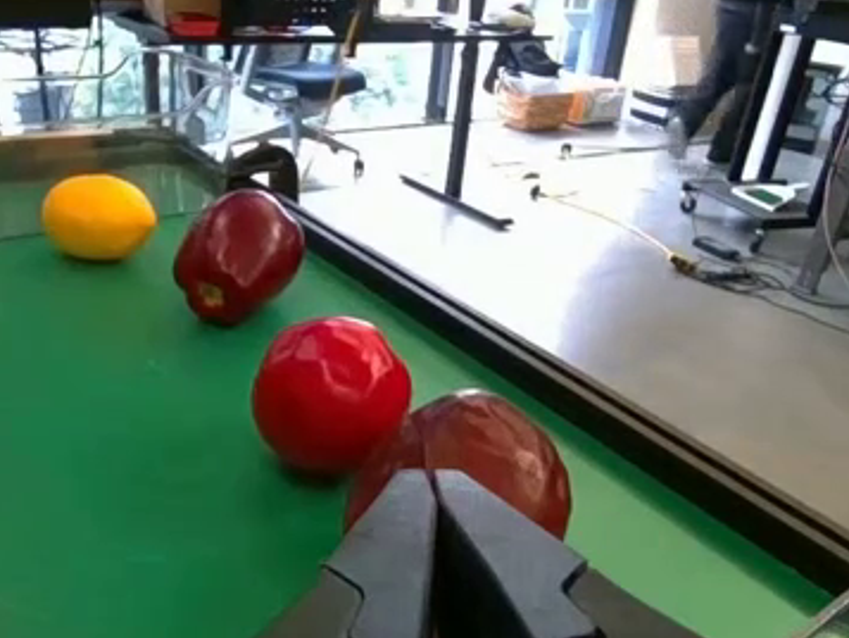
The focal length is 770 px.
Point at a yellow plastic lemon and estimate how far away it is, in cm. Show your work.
Location: (98, 210)
Edges: (41, 217), (155, 217)
Span in the image = 155 − 41 = 114 px
Physical span ≈ 7.5 cm
Distance = focal length × physical span ÷ span in the image = 770 × 7.5 ÷ 114 = 50.7 cm
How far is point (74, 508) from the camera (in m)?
0.315
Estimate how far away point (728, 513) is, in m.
0.340
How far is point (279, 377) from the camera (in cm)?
31.9
